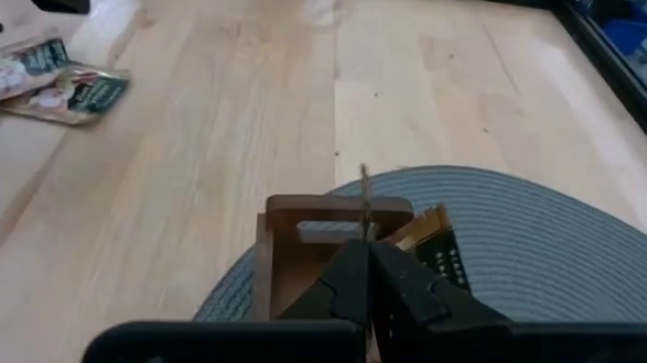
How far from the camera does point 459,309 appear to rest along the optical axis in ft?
0.203

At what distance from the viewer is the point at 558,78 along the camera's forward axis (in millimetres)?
374

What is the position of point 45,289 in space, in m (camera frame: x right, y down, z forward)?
(-0.146, 0.057, 0.188)

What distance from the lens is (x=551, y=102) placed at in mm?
344

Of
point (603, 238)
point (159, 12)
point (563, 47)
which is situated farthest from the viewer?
point (563, 47)

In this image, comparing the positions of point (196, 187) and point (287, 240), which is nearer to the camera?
point (287, 240)

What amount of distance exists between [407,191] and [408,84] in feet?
0.429

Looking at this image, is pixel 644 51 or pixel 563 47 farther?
pixel 644 51

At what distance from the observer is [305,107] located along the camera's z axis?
0.980ft

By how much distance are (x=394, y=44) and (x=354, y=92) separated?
99 mm

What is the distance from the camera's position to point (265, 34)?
35.8 cm

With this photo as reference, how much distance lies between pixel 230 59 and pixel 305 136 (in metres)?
0.114

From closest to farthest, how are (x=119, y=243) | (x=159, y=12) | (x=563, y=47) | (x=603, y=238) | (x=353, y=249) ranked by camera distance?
(x=353, y=249), (x=119, y=243), (x=603, y=238), (x=159, y=12), (x=563, y=47)

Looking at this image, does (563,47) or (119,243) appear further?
(563,47)

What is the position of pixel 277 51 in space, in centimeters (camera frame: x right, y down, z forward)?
(-4.4, -12.5, 34.4)

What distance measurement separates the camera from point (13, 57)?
27.7cm

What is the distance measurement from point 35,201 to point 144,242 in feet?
0.243

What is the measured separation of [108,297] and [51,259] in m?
0.042

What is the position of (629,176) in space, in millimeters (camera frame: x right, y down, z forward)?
(259, -4, 292)

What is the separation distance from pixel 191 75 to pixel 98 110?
7.7 cm

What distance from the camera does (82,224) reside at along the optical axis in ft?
0.697

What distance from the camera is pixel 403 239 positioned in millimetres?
153

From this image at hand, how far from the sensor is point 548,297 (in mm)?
215
